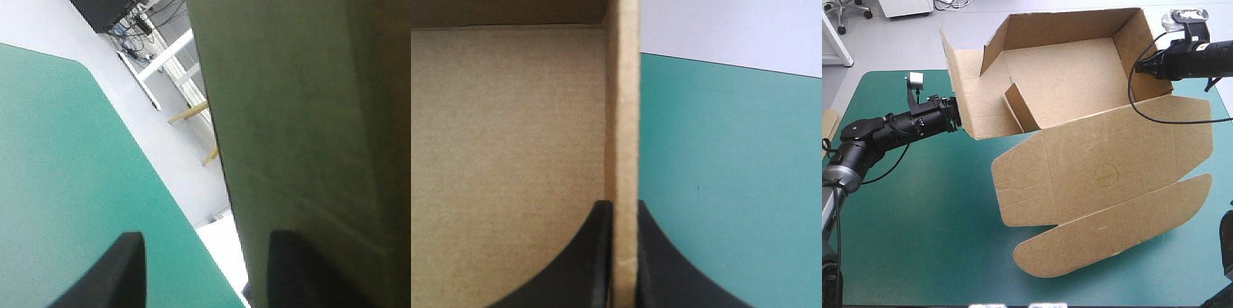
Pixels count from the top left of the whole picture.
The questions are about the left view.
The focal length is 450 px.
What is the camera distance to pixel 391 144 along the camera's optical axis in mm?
79

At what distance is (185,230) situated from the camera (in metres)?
0.774

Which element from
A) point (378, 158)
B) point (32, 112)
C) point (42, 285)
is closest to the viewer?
point (378, 158)

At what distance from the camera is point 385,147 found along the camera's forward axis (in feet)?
0.261

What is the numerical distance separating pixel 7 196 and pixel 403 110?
0.484 m

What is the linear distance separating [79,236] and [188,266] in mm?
216

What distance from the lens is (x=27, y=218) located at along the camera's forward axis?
493 millimetres

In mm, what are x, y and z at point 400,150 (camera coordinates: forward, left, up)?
(79, -34, 1)

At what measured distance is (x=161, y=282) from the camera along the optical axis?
62.1cm

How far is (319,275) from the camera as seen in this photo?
0.301 feet

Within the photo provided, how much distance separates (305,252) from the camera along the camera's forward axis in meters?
0.102

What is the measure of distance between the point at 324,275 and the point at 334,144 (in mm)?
27

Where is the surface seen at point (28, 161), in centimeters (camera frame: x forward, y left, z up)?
(55.5, 21.7, -0.9)

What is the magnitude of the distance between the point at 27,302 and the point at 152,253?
0.779ft

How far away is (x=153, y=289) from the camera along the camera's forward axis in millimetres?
597

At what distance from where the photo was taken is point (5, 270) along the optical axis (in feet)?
1.409

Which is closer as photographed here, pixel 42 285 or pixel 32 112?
pixel 42 285

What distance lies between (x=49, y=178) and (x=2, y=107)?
0.366 ft

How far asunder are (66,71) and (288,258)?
2.460 ft

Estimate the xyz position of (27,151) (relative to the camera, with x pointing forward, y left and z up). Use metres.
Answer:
(0.564, 0.222, 0.004)

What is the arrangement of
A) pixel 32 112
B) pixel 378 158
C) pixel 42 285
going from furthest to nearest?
pixel 32 112 → pixel 42 285 → pixel 378 158

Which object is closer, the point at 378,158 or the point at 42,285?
the point at 378,158
